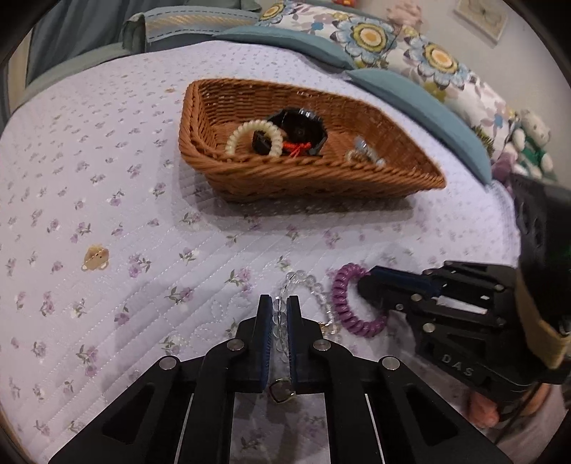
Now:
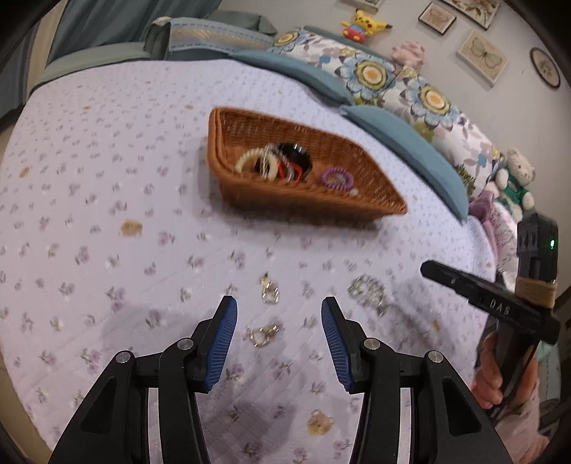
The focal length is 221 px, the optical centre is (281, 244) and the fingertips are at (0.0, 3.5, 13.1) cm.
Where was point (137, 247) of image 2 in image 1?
[103, 284]
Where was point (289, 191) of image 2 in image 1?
[302, 170]
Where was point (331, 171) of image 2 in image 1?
[349, 141]
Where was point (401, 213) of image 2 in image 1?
[440, 186]
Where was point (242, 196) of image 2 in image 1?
[237, 187]
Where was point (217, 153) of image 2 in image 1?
[193, 133]
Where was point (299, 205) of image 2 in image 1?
[316, 188]
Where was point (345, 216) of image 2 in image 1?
[374, 195]
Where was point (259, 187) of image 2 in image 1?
[259, 170]
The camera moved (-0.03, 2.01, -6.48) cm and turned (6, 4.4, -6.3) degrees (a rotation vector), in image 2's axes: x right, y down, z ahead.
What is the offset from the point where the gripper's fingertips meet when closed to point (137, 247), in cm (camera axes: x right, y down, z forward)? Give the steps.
In image 1: (103, 284)
Lens distortion: too large to triangulate
Depth by eye: about 15.8 cm
Right of the camera: about -12.2 cm
Down from the camera: about 0.3 cm
From the fingertips = (right, down, depth) - fingertips = (-12.2, 0.3, 15.8) - (0.0, 3.5, 13.1) = (-12.2, -3.2, 2.7) cm
If I closed now, would that point be between the fingertips? no
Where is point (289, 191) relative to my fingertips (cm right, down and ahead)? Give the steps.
In image 1: (302, 170)
Lens distortion: small
With the camera's turn undone = (302, 170) rotated by (-6, -4.4, 6.3) degrees = (291, 197)
Disparity in y = 197 - 191 = 6 px, too small to triangulate
Depth by eye: about 20.2 cm
Right of the camera: about 0.8 cm
Down from the camera: about -5.0 cm
From the fingertips = (right, down, depth) - fingertips = (0.8, -5.0, 20.2) - (0.0, 3.5, 13.1) = (0.8, -8.5, 7.1) cm
If I closed now, would that point be between the fingertips? no
